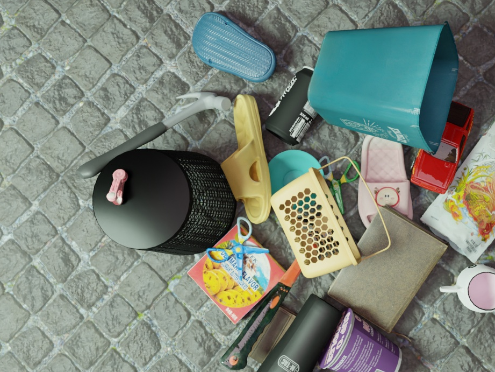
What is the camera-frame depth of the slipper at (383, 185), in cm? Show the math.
Opposite edges: (366, 136), (374, 217)
True size parallel to the image plane ≈ 16.2 cm
Size in the image = √((374 − 366)² + (217 − 136)²) = 81 px
Focal length ≈ 490 px
Distance = focal length × true size / size in the image = 490 × 16.2 / 81 = 98.0 cm
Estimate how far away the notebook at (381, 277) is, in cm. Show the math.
Opposite edges: (416, 224), (357, 313)
True size parallel to the image plane ≈ 20.7 cm
Size in the image = √((416 − 357)² + (313 − 224)²) = 107 px
Distance = focal length × true size / size in the image = 490 × 20.7 / 107 = 94.8 cm
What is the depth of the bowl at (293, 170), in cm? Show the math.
Opposite edges: (271, 187), (318, 160)
True size parallel to the image plane ≈ 11.1 cm
Size in the image = √((318 − 271)² + (187 − 160)²) = 54 px
Distance = focal length × true size / size in the image = 490 × 11.1 / 54 = 100.7 cm
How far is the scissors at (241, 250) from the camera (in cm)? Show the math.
Opposite edges: (212, 261), (251, 223)
True size parallel to the image plane ≈ 10.8 cm
Size in the image = √((251 − 212)² + (261 − 223)²) = 54 px
Distance = focal length × true size / size in the image = 490 × 10.8 / 54 = 98.0 cm
